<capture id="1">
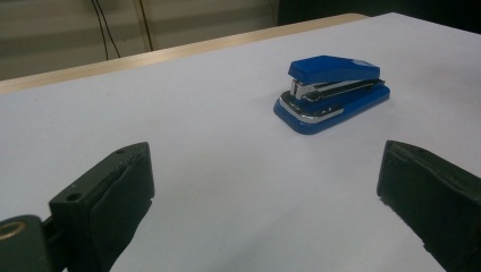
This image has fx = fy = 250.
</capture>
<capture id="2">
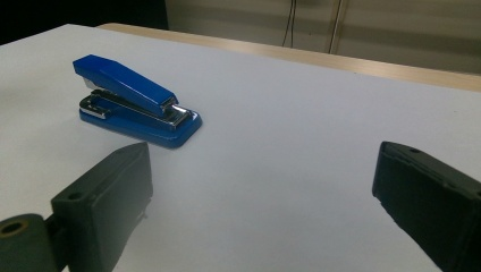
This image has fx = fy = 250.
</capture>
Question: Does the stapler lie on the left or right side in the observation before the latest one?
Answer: Right.

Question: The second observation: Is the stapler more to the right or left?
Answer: Left.

